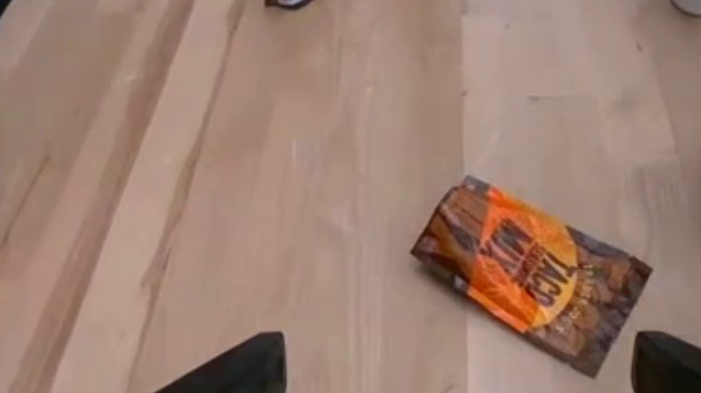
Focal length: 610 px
Report the distance the crinkly orange-brown packet at pixel (531,272) lies ahead of the fingertips along the gripper's heading. I need it in m. Number only. Answer: 0.220
Is the crinkly orange-brown packet at pixel (531,272) rightward of where the gripper currently is? Answer: yes
